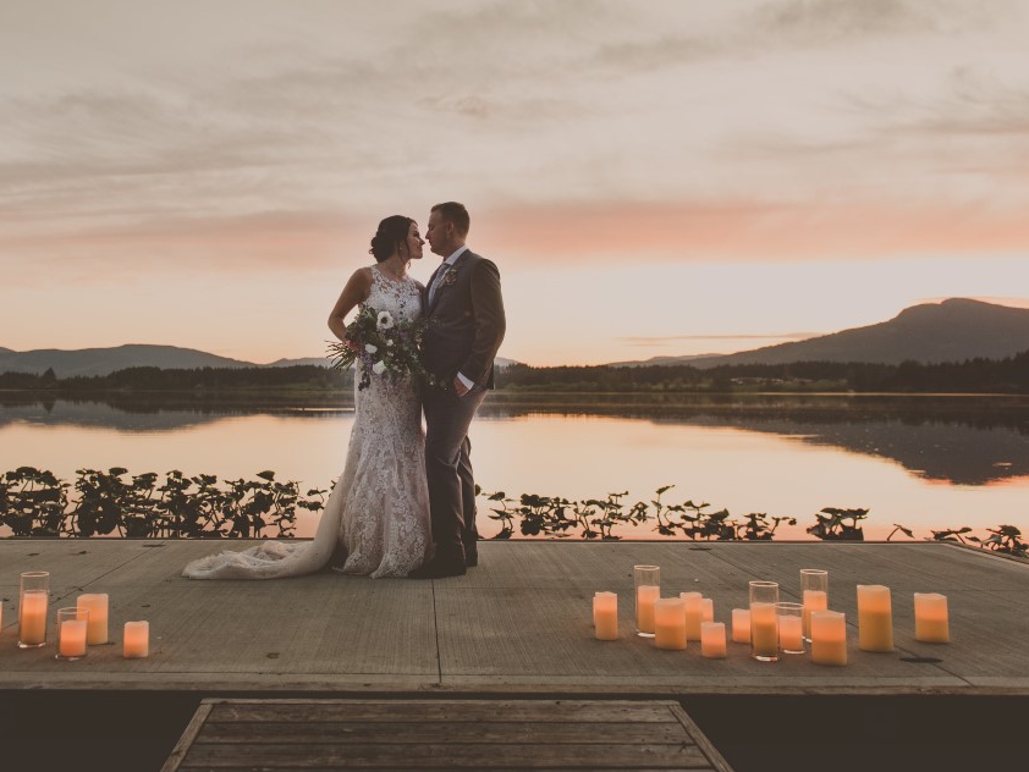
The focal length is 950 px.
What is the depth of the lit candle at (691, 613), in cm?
415.2
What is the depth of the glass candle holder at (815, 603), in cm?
412.9
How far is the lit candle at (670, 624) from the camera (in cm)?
405.1
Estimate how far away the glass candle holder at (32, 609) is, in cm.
402.3
